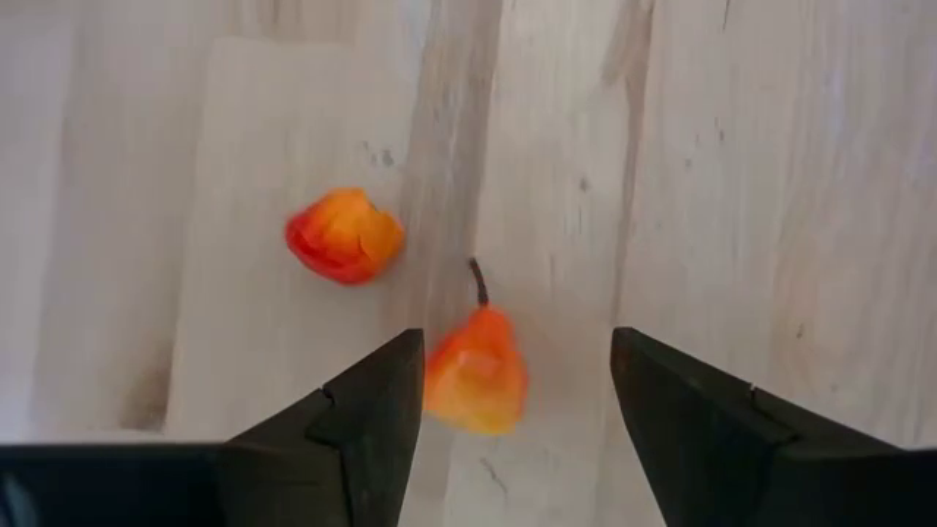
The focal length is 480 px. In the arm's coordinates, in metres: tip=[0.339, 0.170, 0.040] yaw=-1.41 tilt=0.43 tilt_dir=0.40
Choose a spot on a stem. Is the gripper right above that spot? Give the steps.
Stem: pixel (473, 262)
Spot straight below the gripper: (516, 337)
Gap right in the image ≈ -0.014 m
Gap up in the image ≈ 0.021 m
Image right, in the arm's axes = (cos(yaw), sin(yaw)) = (cos(-1.41), sin(-1.41)) = (0.160, -0.987)
Image up, in the arm's axes = (-sin(yaw), cos(yaw)) = (0.987, 0.160)
Move = gap right × image right + gap up × image up = -0.014 × (0.160, -0.987) + 0.021 × (0.987, 0.160) = (0.018, 0.017) m
New position = tip + move = (0.339, 0.170) + (0.018, 0.017) = (0.357, 0.187) m
Distance to move = √(0.018² + 0.017²) = 0.025 m
Lined up (within 0.02 m)? 0.025 ≥ 0.02, so no
